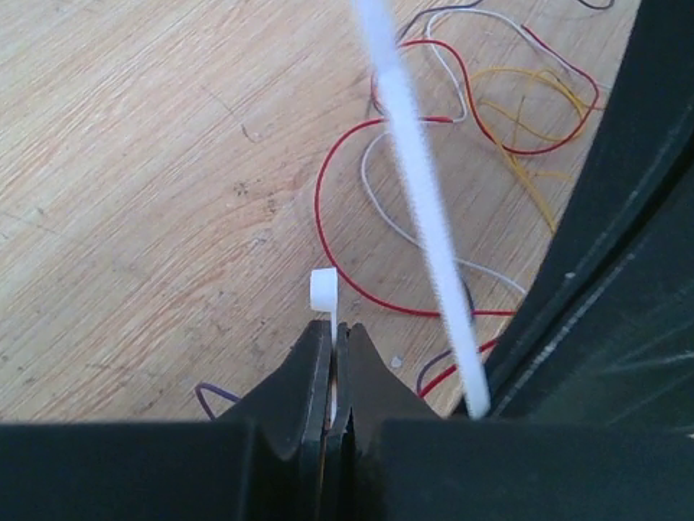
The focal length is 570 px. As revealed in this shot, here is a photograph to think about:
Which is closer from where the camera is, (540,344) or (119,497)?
(119,497)

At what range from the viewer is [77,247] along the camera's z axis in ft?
0.898

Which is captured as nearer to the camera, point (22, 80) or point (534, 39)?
point (22, 80)

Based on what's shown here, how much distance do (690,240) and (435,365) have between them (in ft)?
0.523

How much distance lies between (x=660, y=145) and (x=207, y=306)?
20.1 centimetres

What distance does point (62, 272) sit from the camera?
265 mm

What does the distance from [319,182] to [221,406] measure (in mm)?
133

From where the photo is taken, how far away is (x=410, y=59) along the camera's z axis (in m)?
0.376

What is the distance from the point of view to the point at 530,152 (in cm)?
33.4

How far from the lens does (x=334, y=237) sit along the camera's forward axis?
0.289 meters

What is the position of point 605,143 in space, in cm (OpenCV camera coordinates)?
(5.3, -2.4, 11.8)

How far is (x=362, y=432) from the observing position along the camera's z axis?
74mm

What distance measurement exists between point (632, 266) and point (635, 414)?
4.1cm

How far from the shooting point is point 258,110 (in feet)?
1.111

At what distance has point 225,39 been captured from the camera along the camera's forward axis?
1.233ft

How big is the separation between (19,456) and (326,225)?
26.2 centimetres

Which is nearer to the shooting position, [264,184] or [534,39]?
[264,184]

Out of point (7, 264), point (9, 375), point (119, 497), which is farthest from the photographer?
point (7, 264)

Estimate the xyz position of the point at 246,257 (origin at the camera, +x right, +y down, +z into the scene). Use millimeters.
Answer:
(-50, -1, 278)

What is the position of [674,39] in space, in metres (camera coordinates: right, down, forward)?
(0.062, -0.042, 0.109)

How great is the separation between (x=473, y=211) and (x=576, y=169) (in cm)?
7.3

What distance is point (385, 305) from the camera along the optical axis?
0.267 m

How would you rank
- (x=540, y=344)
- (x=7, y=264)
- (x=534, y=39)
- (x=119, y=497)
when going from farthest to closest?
(x=534, y=39) > (x=7, y=264) > (x=540, y=344) > (x=119, y=497)
